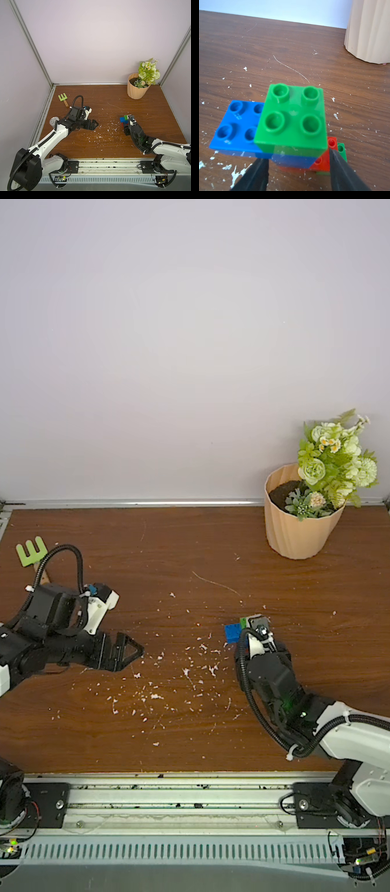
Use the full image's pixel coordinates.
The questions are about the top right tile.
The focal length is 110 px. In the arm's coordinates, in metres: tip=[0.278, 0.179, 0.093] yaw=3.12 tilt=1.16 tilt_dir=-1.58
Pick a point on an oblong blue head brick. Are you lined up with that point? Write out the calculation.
Oblong blue head brick: pixel (237, 125)
Spot straight below the gripper: (298, 170)
Offset right in the picture ≈ -0.037 m
Offset up in the picture ≈ 0.008 m
Picture right, in the arm's axes = (cos(yaw), sin(yaw)) = (cos(3.12), sin(3.12)) = (-1.000, 0.022)
Picture up, in the arm's axes = (-sin(yaw), cos(yaw)) = (-0.022, -1.000)
Move = offset right × picture right + offset up × picture up = -0.037 × (-1.000, 0.022) + 0.008 × (-0.022, -1.000) = (0.037, -0.009) m
New position = tip + move = (0.278, 0.179) + (0.037, -0.009) = (0.315, 0.170) m
Distance to move = √(0.037² + (-0.009)²) = 0.038 m
Lined up (within 0.02 m)? 0.038 ≥ 0.02, so no
